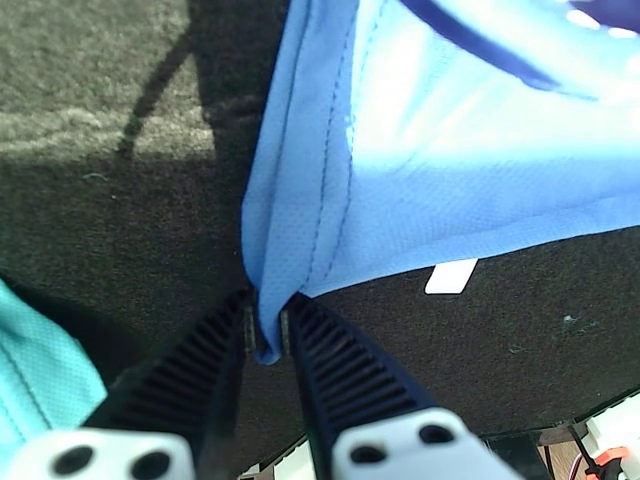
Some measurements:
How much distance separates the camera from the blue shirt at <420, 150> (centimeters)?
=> I'd say 13.6 centimeters.
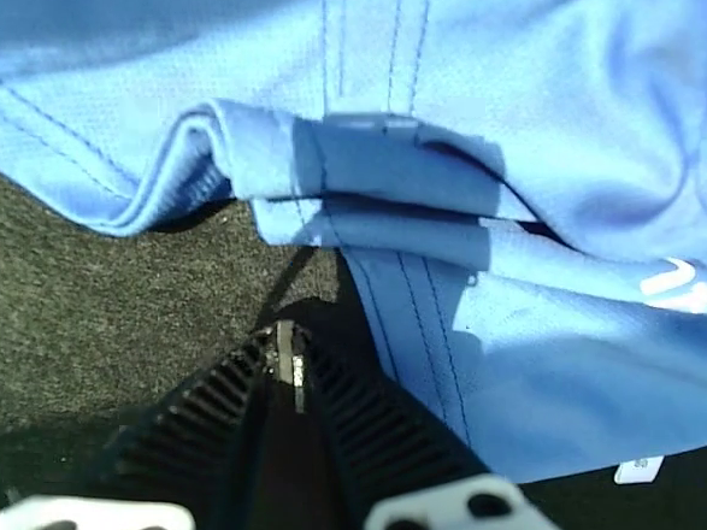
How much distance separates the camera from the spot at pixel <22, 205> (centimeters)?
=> I'd say 13.6 centimeters.
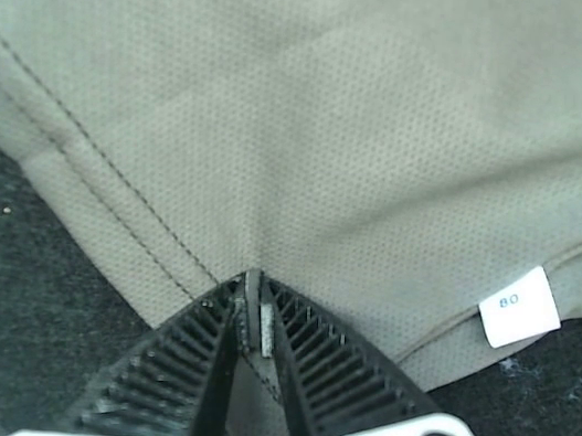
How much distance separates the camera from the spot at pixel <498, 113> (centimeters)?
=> I'd say 13.8 centimeters.
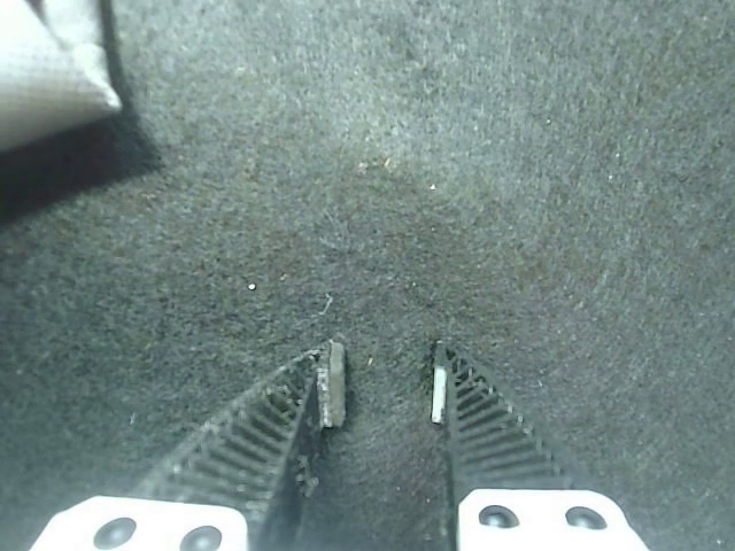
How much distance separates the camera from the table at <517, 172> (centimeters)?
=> I'd say 14.5 centimeters.
